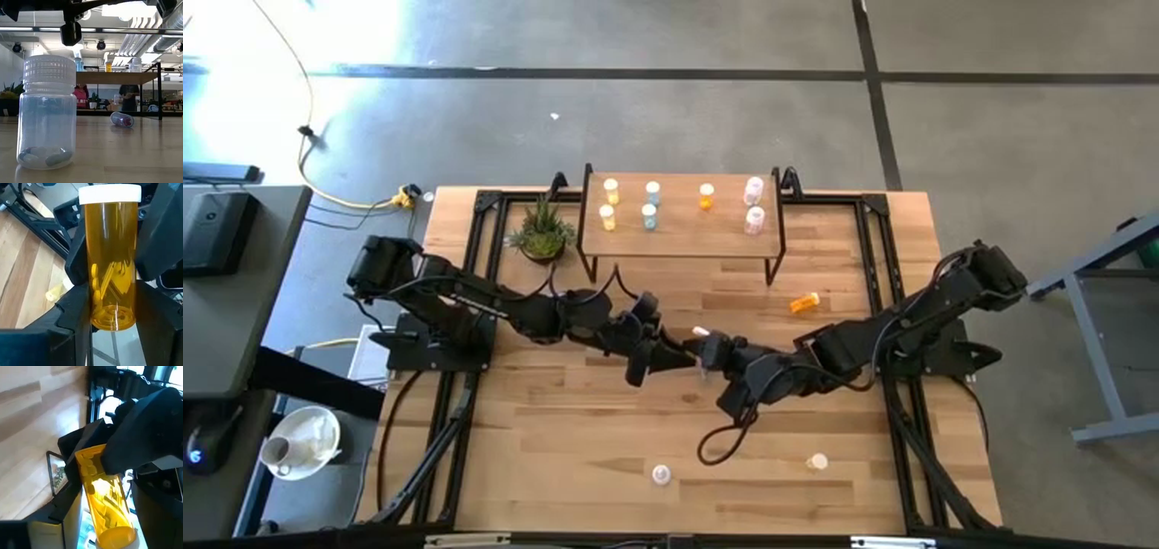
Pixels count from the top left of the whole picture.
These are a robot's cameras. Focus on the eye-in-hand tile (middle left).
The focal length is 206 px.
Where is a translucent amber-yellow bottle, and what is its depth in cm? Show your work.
Location: (111, 255)
Edges: (110, 184), (110, 330)
Span in the image = 330 - 184 = 146 px
True span ≈ 6.4 cm
Depth = focal length × true span / span in the image = 206 × 6.4 / 146 = 9.0 cm
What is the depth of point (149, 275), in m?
0.09
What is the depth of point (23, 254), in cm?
46.4
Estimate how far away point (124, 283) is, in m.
0.09
